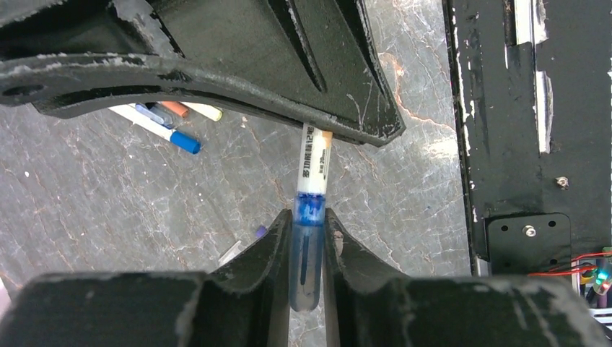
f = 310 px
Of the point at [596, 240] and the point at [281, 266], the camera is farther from the point at [596, 240].
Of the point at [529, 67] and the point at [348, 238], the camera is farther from the point at [529, 67].
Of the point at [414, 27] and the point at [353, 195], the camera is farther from the point at [353, 195].
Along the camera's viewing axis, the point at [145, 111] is 34.9 centimeters out.
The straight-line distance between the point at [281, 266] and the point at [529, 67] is 29.2 centimeters.
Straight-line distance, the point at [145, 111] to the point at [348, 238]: 32.9 centimeters.
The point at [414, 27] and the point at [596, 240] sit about 26.0 centimeters from each other.
